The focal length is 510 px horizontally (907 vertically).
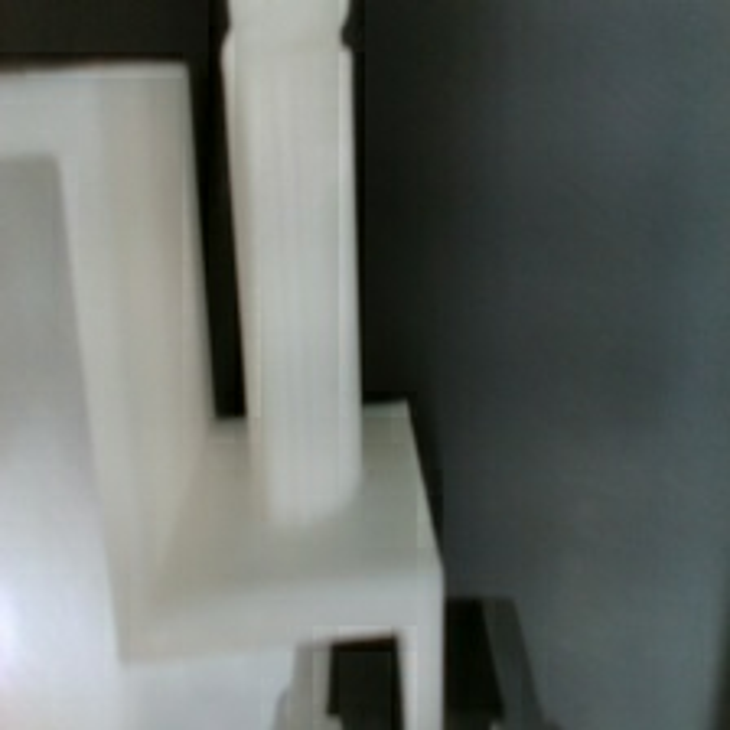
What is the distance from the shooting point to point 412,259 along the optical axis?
9.5 centimetres

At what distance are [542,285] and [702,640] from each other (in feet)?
0.198

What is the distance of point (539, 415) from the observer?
4.00 inches

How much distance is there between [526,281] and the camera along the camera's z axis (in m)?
0.097

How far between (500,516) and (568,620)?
0.83 inches

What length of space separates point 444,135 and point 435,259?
0.013 m

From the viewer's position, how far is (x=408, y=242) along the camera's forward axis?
95mm

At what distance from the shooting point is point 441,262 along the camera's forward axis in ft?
0.314

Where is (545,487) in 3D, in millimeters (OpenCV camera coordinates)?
(35, 15, 104)

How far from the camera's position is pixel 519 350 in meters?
0.099

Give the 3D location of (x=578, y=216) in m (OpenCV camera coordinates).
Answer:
(0.039, -0.015, 0.096)

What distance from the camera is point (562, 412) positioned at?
102mm

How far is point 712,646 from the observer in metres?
0.113

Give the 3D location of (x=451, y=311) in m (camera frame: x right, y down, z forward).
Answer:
(0.015, -0.005, 0.097)

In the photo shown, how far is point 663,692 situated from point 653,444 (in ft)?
0.113

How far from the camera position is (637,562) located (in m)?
0.109

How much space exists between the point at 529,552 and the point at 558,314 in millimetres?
29
